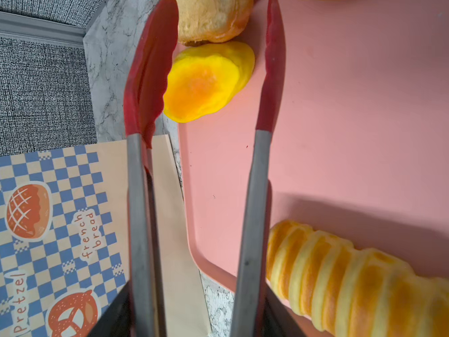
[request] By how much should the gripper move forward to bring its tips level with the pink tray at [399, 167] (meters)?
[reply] 0.060 meters
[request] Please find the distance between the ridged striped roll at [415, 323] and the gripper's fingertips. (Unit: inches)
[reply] 4.5 inches
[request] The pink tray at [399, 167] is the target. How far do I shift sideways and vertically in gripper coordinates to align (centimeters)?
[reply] right by 12.7 centimeters, up by 2.4 centimeters
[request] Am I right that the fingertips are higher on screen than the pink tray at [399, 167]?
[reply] no
